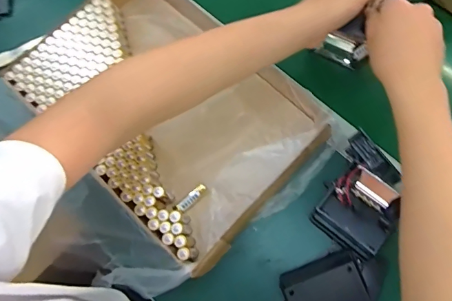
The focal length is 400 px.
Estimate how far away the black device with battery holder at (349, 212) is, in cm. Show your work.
Edge pixels: (382, 179), (336, 242)
True span ≈ 9.6 cm
Apparent span = sqrt((382 - 336)^2 + (242 - 179)^2) = 78 px
Distance = focal length * true span / apparent span = 400 * 9.6 / 78 = 49.2 cm
